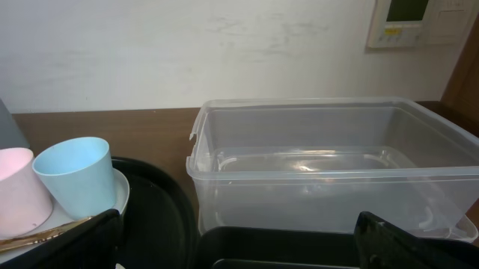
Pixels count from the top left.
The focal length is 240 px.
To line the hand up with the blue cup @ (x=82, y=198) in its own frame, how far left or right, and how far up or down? To line the gripper up with the blue cup @ (x=82, y=198) in its own frame, it should move 172mm left and 104mm down.
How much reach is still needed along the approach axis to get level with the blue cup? The approach-axis offset between the TCP and the blue cup is 139mm.
